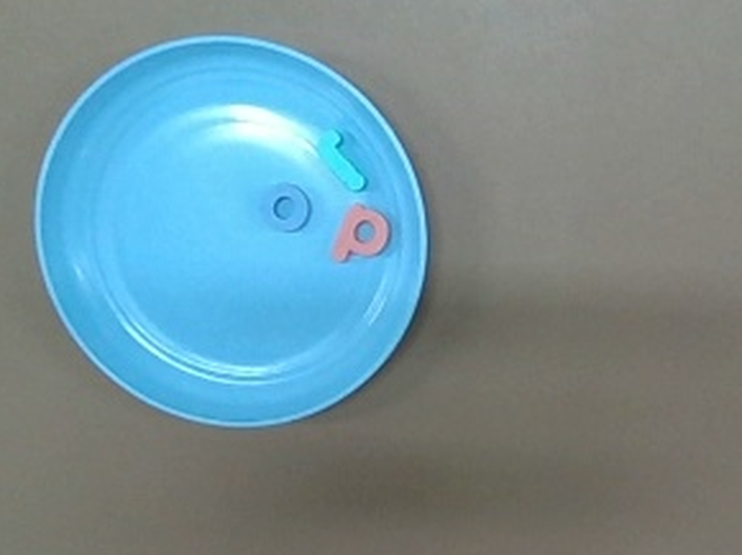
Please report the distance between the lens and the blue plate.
Maybe 521 millimeters.
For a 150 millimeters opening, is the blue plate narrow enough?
no
